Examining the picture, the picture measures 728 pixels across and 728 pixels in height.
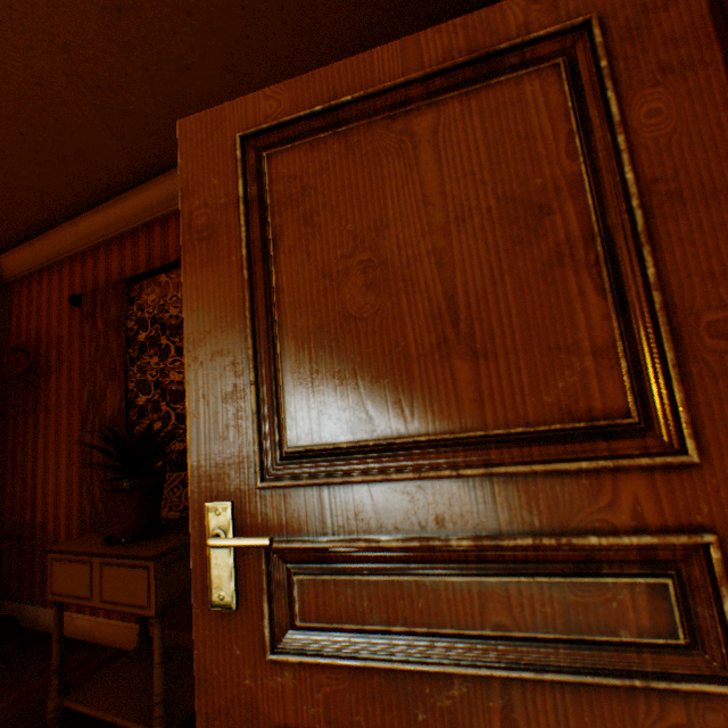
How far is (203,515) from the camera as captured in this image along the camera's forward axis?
88cm

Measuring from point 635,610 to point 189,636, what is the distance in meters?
2.56

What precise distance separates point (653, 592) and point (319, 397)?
2.32ft

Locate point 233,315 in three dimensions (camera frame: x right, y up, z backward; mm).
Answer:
(-331, 123, -925)

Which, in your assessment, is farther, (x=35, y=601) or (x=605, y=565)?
(x=35, y=601)

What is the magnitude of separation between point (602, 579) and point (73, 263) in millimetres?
4024

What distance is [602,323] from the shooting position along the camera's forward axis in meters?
0.69

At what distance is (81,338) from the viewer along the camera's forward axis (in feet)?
9.77

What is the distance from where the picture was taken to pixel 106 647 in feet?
8.11

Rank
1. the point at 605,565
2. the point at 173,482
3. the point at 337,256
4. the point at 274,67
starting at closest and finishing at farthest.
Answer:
1. the point at 605,565
2. the point at 337,256
3. the point at 274,67
4. the point at 173,482

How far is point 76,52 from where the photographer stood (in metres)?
1.73

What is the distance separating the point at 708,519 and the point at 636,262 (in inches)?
18.6

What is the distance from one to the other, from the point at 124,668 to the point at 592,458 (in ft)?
8.44

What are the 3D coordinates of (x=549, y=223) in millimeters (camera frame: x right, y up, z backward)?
(377, 285, -739)

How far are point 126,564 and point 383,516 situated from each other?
4.94 ft

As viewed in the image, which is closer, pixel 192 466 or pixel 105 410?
pixel 192 466

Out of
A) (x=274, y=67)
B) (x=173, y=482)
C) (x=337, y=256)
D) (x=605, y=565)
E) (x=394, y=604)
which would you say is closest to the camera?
(x=605, y=565)

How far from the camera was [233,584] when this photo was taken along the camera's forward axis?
2.72 feet

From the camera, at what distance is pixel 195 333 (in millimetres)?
950

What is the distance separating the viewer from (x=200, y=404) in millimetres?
921

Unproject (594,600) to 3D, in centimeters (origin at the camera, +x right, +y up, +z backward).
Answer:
(41, -42, -65)

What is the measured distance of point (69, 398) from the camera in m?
2.96

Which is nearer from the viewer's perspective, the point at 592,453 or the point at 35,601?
the point at 592,453
